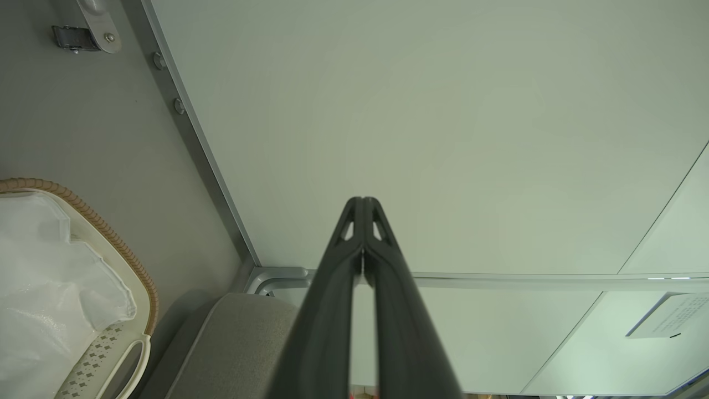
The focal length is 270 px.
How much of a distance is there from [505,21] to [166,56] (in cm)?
64.0

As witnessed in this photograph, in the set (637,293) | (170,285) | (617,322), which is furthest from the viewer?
(617,322)

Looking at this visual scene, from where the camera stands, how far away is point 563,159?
56.4 cm

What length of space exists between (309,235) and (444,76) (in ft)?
1.77

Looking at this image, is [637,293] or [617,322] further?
[617,322]

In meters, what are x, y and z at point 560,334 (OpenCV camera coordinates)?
(0.725, 0.511, 0.925)

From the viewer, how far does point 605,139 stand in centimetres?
52.9

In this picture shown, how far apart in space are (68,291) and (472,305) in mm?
970

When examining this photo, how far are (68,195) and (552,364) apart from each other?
4.979 feet

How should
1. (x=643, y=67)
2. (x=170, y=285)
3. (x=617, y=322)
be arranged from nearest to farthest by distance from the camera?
(x=643, y=67)
(x=170, y=285)
(x=617, y=322)

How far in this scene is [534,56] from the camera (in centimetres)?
46.3

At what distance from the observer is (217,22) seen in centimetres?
48.9

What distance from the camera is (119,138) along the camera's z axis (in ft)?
1.64

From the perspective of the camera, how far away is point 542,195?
0.62 metres

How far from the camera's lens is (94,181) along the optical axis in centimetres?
45.3

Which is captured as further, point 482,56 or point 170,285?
point 170,285

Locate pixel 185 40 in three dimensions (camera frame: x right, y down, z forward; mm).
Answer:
(-328, -292, 511)

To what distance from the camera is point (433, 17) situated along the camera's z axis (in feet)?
1.48

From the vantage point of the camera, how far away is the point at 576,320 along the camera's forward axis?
0.87 m

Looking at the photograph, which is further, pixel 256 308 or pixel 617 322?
pixel 617 322

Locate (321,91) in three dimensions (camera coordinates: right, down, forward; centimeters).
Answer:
(-6.8, -20.2, 54.7)

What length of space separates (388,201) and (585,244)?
0.53m

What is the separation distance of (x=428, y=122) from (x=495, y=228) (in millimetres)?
349
